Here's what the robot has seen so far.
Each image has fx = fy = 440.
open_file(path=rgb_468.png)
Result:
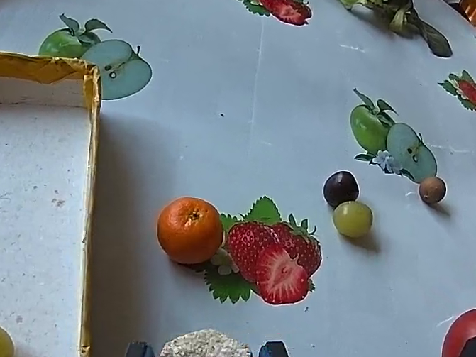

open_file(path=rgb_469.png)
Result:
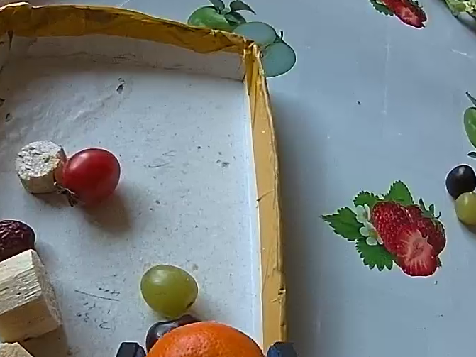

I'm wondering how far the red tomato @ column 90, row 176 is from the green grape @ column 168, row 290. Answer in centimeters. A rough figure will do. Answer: The 3D distance between the green grape @ column 168, row 290 and the red tomato @ column 90, row 176 comes to 7 cm.
